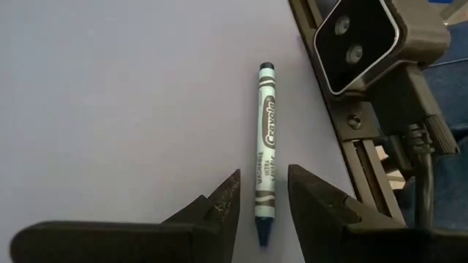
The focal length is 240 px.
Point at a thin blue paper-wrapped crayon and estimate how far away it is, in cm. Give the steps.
Location: (265, 149)
Endpoints: (265, 63), (265, 246)
Span in pixels = 246 - 63 = 183 px
Physical span ≈ 9.0 cm
Depth = focal length * physical span / span in pixels = 240 * 9.0 / 183 = 11.8 cm
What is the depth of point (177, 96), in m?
0.12
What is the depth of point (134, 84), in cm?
12.0
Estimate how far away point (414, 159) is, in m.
0.10
